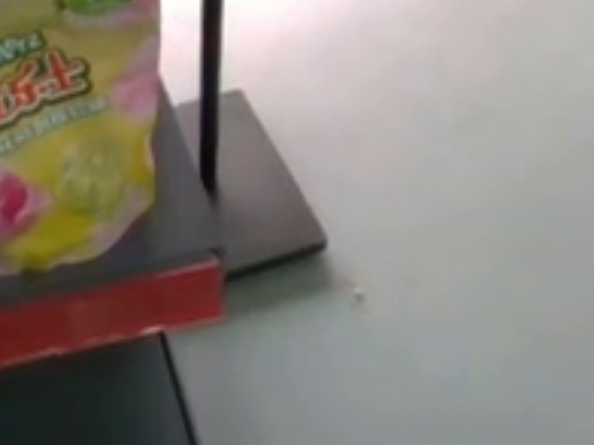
<question>Report the depth value at point (516,16). Measure in m. Roughly is fine. Leave out the unit.</question>
<answer>1.7</answer>
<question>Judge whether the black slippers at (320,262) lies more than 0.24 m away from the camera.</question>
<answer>black slippers not found</answer>
<question>Locate a pink-green bag with one point.</question>
<answer>(34,104)</answer>
